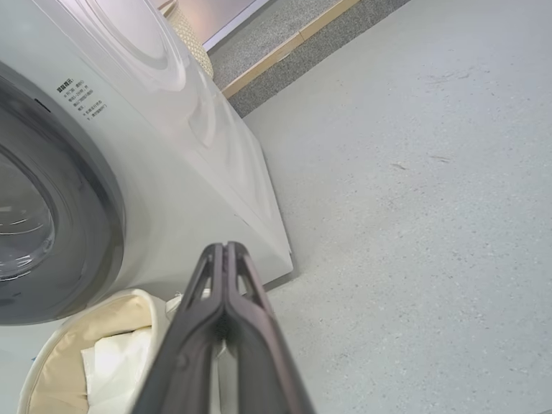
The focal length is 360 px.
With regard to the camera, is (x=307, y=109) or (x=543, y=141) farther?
(x=307, y=109)

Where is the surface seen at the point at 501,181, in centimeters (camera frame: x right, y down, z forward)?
(31.6, -3.7, 54.4)

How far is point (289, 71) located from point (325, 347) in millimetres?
703

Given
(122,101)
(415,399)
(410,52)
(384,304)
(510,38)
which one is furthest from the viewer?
(410,52)

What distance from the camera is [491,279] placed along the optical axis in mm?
481

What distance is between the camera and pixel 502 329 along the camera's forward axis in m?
0.445

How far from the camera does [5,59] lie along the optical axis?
0.295 meters

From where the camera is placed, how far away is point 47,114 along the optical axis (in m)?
0.330

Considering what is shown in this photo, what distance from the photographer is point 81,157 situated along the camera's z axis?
359 mm

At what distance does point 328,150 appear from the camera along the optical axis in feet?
2.496

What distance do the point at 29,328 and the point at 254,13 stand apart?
101.2cm

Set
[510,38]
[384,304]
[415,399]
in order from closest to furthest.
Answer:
1. [415,399]
2. [384,304]
3. [510,38]

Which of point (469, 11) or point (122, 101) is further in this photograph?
point (469, 11)

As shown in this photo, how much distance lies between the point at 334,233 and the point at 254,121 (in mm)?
449

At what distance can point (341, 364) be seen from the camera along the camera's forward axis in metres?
0.511

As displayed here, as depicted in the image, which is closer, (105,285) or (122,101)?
(122,101)

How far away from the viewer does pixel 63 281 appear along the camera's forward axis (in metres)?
0.470

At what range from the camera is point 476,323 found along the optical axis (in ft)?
1.519

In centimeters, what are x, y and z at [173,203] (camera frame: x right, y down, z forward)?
(-13.3, -0.5, 44.9)

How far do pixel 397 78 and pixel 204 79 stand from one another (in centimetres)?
40.3

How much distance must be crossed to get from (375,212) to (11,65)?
0.544m

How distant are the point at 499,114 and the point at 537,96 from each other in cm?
5.5

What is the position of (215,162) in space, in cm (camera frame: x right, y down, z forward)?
(-8.8, -6.6, 50.7)
